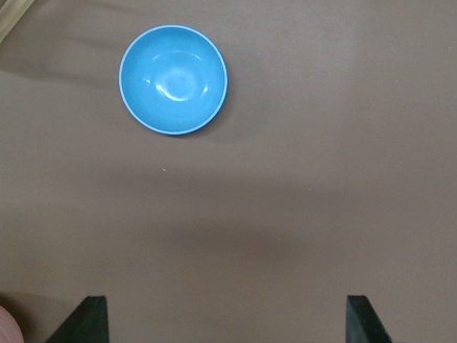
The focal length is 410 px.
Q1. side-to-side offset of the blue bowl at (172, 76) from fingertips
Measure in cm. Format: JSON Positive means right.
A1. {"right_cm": -9.9}

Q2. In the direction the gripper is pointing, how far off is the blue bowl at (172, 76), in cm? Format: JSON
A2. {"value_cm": 38.8}

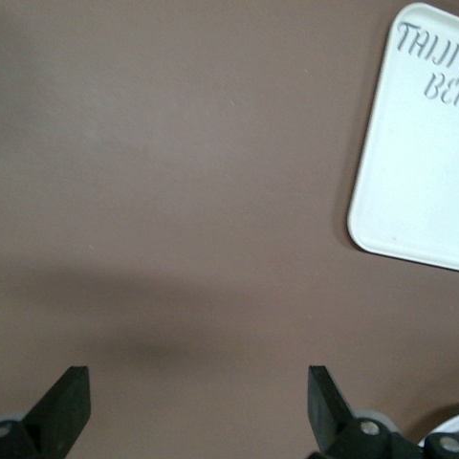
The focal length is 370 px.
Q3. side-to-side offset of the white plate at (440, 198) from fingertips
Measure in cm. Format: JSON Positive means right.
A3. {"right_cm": 25.7}

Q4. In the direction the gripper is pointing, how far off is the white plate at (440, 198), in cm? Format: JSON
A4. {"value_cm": 26.3}

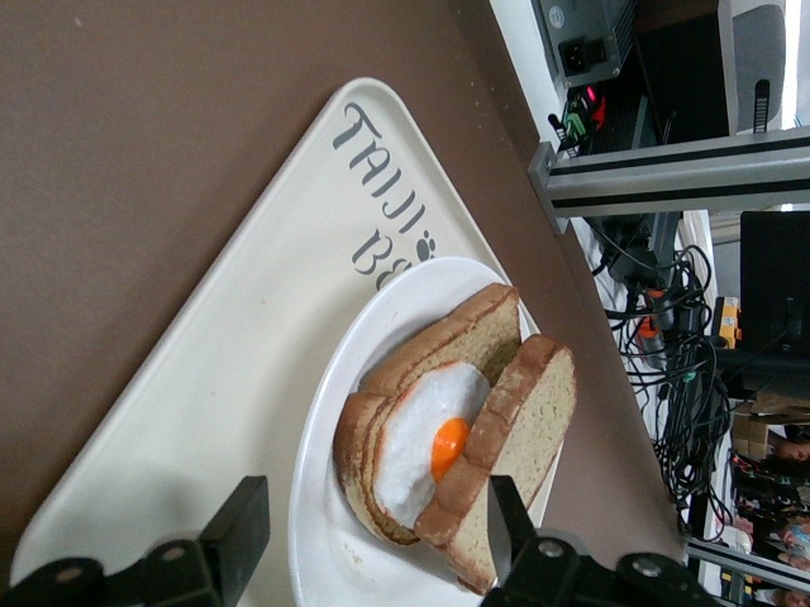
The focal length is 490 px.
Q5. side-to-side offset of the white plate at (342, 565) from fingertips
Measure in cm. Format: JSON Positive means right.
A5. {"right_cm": -2.5}

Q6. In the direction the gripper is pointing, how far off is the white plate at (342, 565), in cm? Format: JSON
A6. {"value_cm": 8.4}

